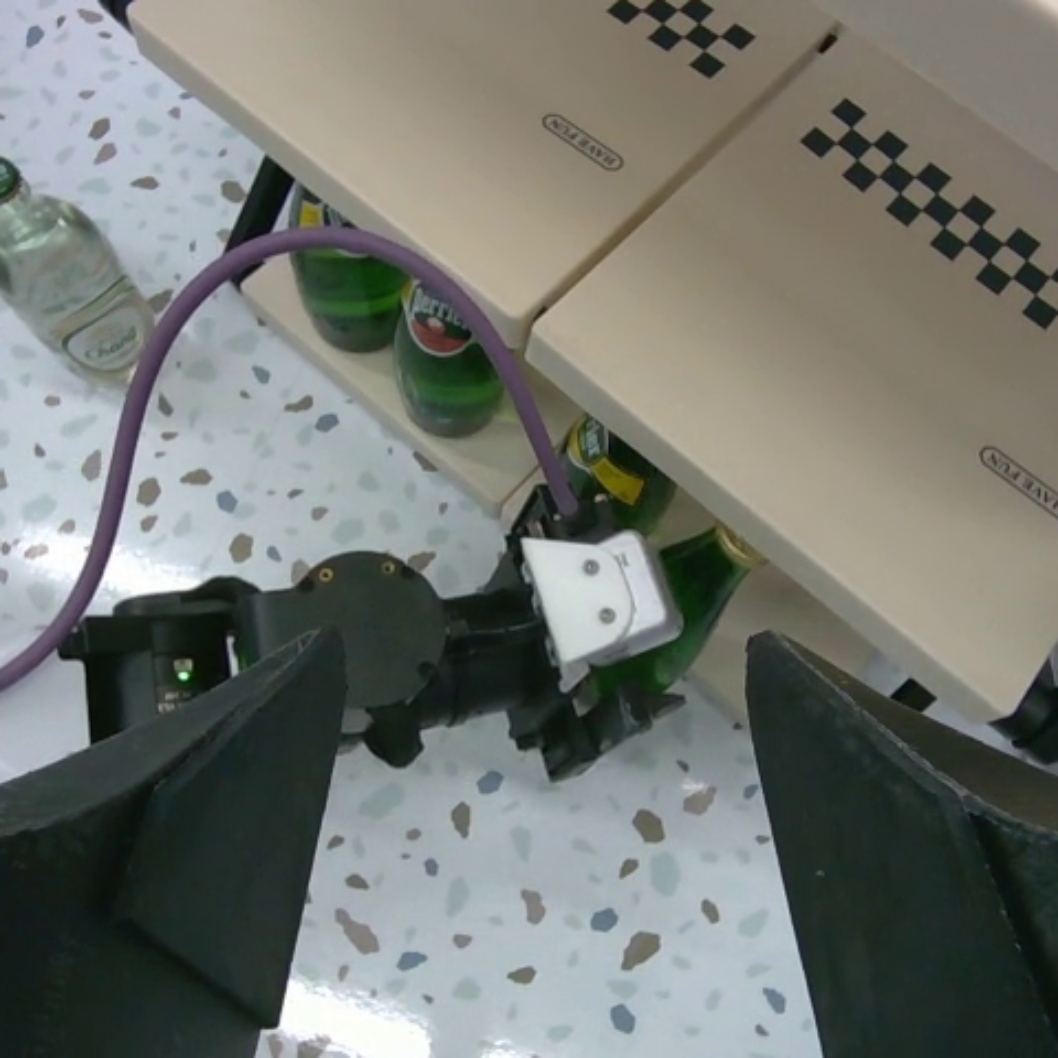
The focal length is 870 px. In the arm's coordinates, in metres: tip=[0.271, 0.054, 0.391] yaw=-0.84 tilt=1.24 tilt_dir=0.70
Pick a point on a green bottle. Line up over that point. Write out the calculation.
Green bottle: at (452, 391)
Going straight down, the gripper lands at: (499, 806)
Gap right in the image ≈ -0.032 m
Gap up in the image ≈ 0.216 m
Image right, in the arm's axes = (cos(yaw), sin(yaw)) = (cos(-0.84), sin(-0.84)) = (0.667, -0.745)
Image up, in the arm's axes = (-sin(yaw), cos(yaw)) = (0.745, 0.667)
Move = gap right · image right + gap up · image up = -0.032 · (0.667, -0.745) + 0.216 · (0.745, 0.667) = (0.140, 0.168) m
Target = tip + move = (0.271, 0.054) + (0.140, 0.168) = (0.411, 0.222) m
Length of the move = √(0.140² + 0.168²) = 0.219 m
Lined up before moving (within 0.02 m)? 0.219 ≥ 0.02, so no
